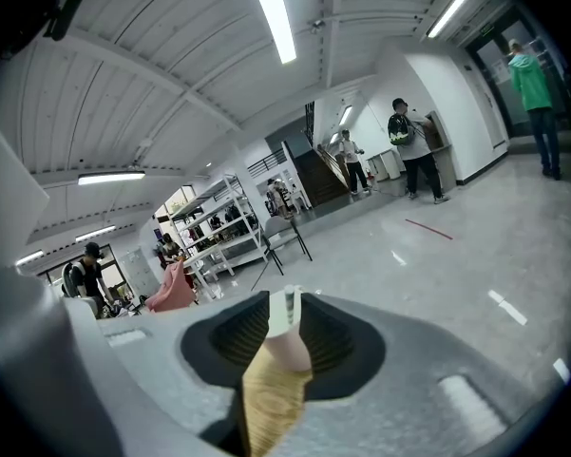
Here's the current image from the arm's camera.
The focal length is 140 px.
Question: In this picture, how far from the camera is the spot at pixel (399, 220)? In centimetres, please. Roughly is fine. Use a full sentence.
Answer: The range from the camera to the spot at pixel (399, 220) is 190 cm.

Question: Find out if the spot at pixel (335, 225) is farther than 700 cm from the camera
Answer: Nope

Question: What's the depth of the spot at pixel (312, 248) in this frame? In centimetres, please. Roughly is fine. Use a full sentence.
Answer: The range from the camera to the spot at pixel (312, 248) is 262 cm.

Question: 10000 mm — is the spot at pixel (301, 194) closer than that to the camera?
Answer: Yep

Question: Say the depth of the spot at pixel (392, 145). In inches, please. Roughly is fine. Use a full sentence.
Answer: The camera is separated from the spot at pixel (392, 145) by 116 in.

